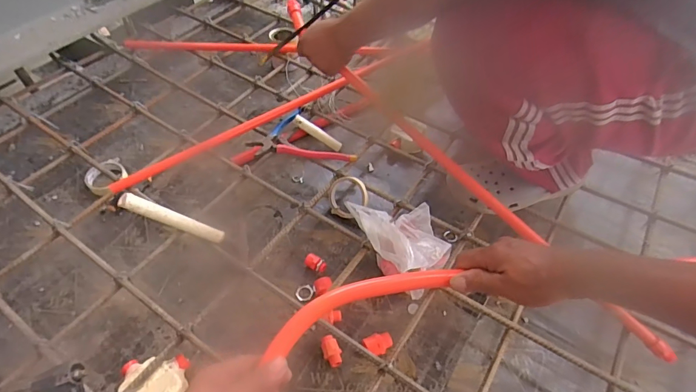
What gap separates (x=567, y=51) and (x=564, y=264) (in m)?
0.30

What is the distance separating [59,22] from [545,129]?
1.25 meters

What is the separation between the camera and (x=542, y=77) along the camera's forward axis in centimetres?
55.0

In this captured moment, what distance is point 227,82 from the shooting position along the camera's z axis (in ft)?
3.94

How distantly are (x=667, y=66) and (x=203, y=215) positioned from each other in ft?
2.76

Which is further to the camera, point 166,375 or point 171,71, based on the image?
point 171,71

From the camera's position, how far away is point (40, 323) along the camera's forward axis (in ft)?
2.47

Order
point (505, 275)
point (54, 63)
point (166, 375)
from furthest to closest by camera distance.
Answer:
point (54, 63)
point (166, 375)
point (505, 275)

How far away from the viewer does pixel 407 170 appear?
0.98 meters

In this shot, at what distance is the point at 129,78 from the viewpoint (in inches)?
47.27

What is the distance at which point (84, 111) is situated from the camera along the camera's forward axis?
43.48 inches

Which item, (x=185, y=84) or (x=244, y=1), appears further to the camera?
(x=244, y=1)

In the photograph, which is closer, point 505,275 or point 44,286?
point 505,275

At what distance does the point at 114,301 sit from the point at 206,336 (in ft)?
0.65

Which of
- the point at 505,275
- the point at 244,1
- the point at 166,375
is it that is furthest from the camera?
the point at 244,1

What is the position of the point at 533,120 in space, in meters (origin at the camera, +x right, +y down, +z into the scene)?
(0.264, -0.107, 0.581)

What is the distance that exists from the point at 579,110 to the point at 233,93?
0.90m

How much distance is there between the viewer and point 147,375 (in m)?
0.65

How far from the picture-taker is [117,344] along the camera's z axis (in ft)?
2.40

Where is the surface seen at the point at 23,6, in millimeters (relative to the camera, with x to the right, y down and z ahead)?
(-839, -489, 1057)

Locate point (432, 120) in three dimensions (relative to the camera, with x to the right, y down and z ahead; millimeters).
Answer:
(209, -187, 1010)

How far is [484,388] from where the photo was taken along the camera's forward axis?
64.2cm

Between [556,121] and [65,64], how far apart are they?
125.8 cm
